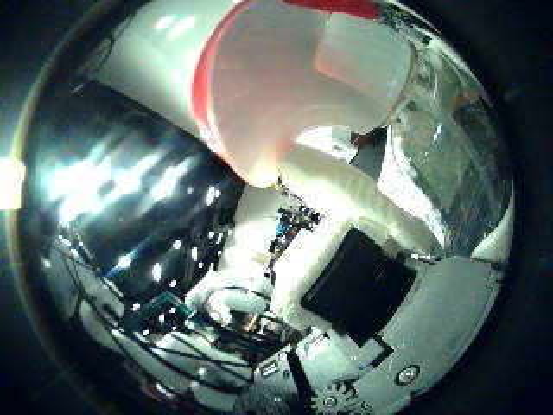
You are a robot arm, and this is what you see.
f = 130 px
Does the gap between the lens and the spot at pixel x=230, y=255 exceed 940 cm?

No

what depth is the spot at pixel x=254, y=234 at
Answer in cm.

Roughly 595.1 cm from the viewpoint.

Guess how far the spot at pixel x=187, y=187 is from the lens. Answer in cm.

Its depth is about 339.0 cm.

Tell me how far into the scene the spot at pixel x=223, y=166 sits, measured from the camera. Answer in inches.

Approximately 183.0 in.

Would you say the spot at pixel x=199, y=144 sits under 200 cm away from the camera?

No

